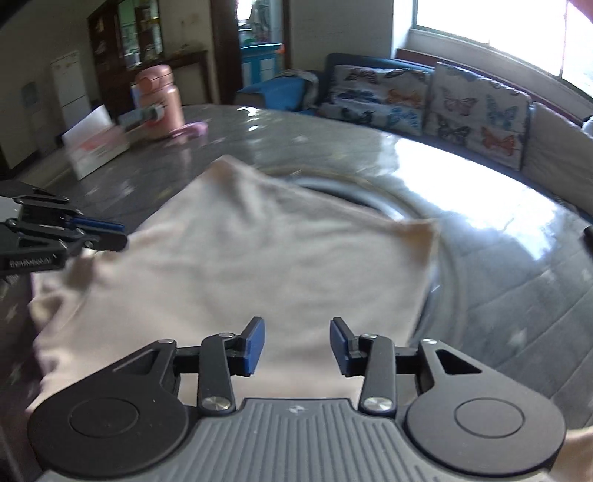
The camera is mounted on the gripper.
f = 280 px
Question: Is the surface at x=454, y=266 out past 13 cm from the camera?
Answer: yes

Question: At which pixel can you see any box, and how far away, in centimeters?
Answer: x=96, y=144, 39.5 cm

